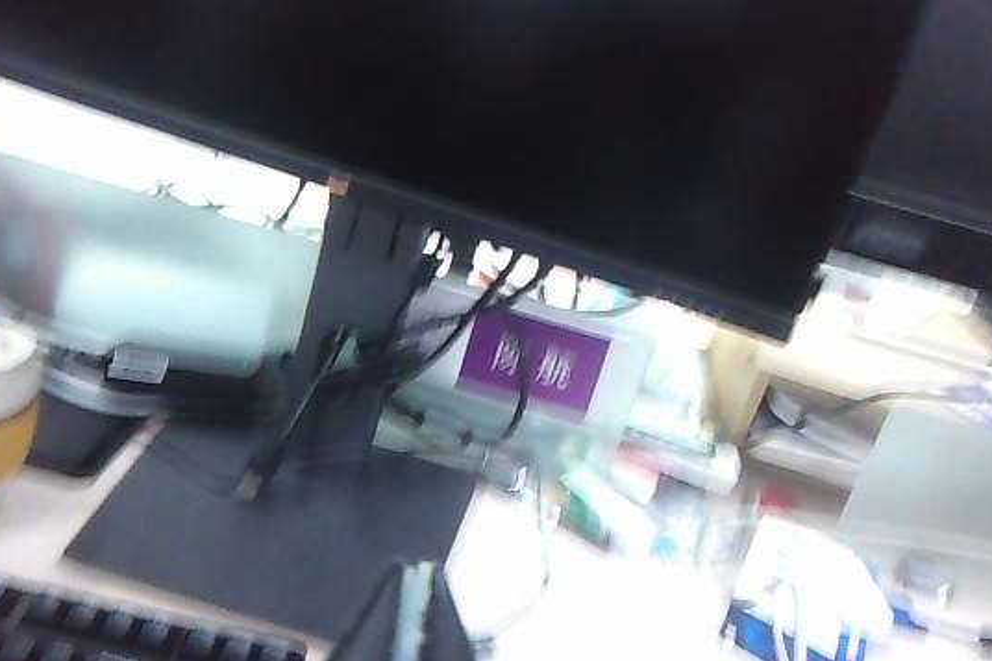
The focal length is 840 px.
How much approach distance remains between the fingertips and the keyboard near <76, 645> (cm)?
approx. 20.8 centimetres

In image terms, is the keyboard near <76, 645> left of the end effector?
yes

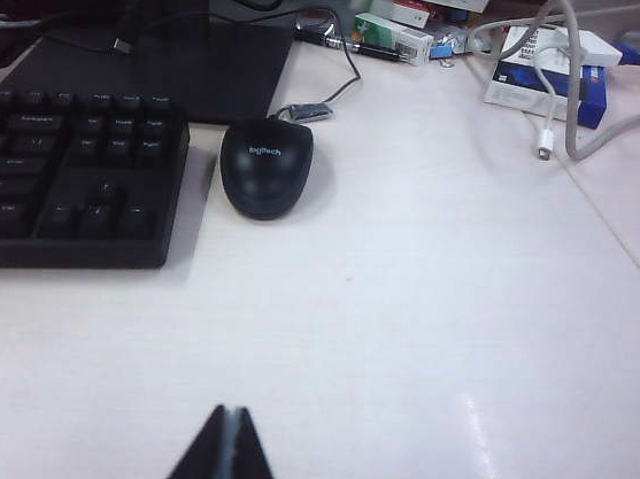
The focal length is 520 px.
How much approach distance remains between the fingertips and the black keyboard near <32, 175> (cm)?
approx. 20.2 centimetres

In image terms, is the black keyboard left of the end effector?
yes

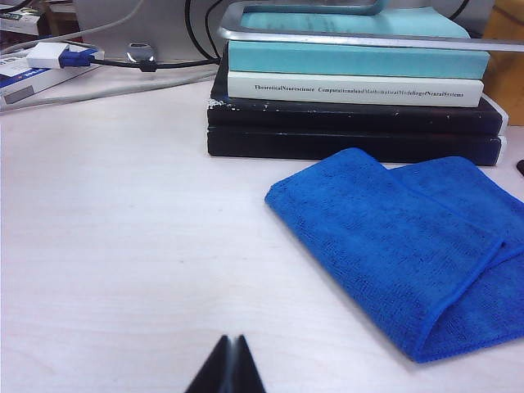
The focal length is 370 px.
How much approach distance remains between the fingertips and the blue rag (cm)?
approx. 15.2 centimetres

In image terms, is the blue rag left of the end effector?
no

